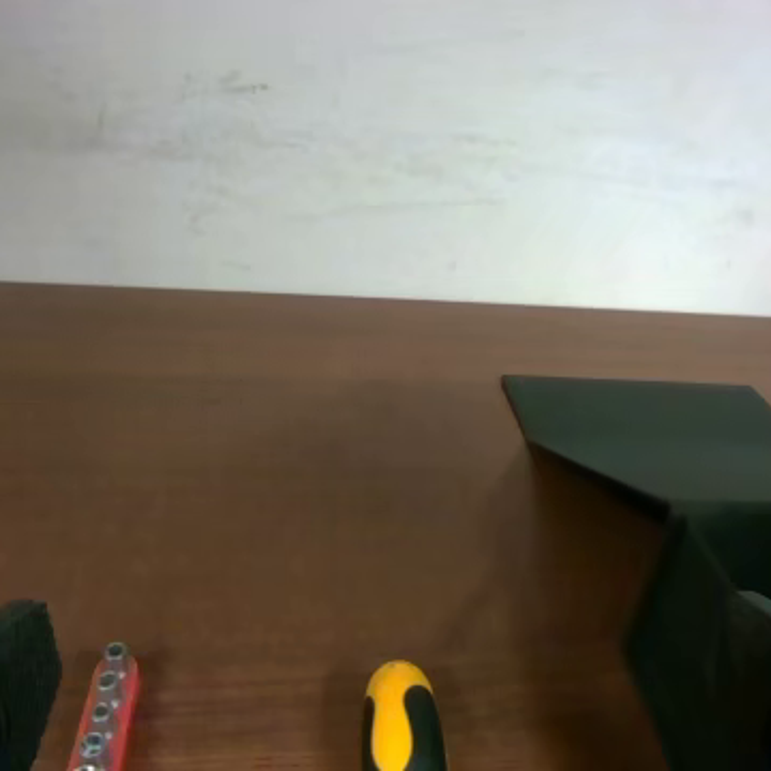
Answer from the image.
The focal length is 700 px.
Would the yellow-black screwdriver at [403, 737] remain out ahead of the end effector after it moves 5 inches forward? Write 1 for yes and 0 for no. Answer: 0
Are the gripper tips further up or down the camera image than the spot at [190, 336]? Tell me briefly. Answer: The gripper tips are further down in the camera image.
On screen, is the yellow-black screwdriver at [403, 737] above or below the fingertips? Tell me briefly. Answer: The yellow-black screwdriver at [403, 737] appears below the fingertips in the image.
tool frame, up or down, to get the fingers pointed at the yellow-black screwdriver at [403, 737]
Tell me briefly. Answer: Move down.
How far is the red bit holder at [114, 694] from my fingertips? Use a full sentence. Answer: The distance from the fingertips to the red bit holder at [114, 694] is 203 millimeters.
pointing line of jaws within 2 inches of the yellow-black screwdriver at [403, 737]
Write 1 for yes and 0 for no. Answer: 0
